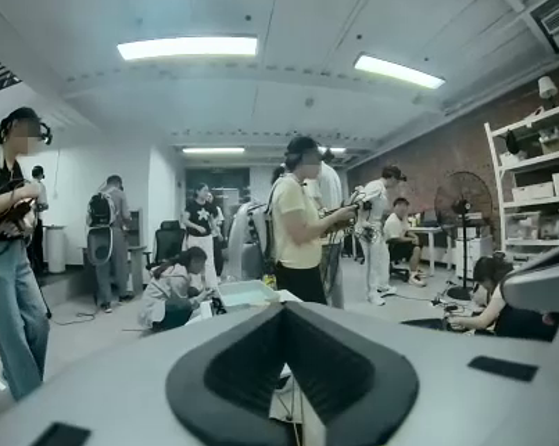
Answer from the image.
From the lens, the surface at (129, 262) is about 2.5 metres away.
From the lens, the surface at (333, 114) is about 3.2 metres away.
From the lens, the surface at (312, 119) is about 3.4 metres away.
From the lens, the surface at (162, 86) is about 2.1 metres away.
